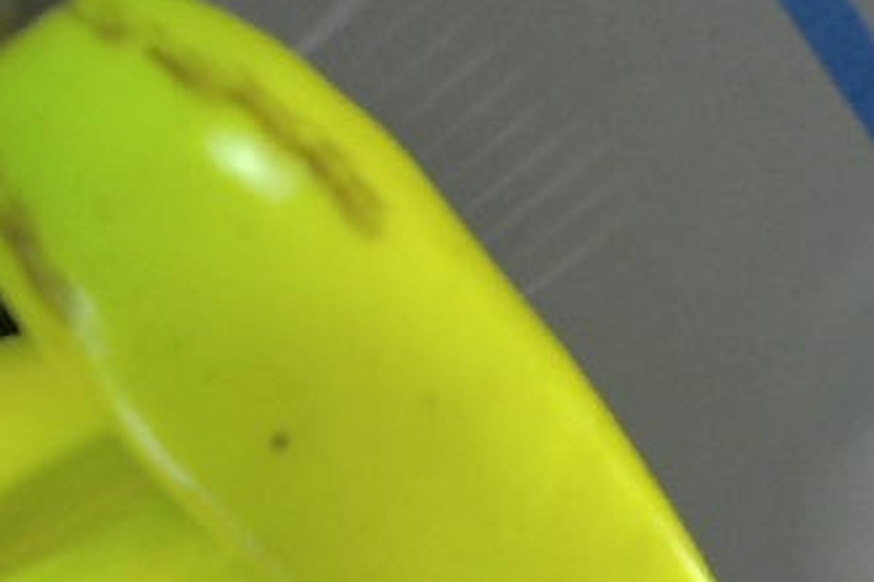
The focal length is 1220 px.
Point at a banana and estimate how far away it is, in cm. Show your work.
Location: (184, 210)
Opposite edges: (234, 545), (515, 292)
Apparent size = sqrt((515 - 234)^2 + (545 - 292)^2) = 378 px
Real size: about 3.9 cm
Depth = focal length * real size / apparent size = 1220 * 3.9 / 378 = 12.6 cm
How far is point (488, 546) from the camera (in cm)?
12.6
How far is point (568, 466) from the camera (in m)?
0.129
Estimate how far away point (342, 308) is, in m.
0.120
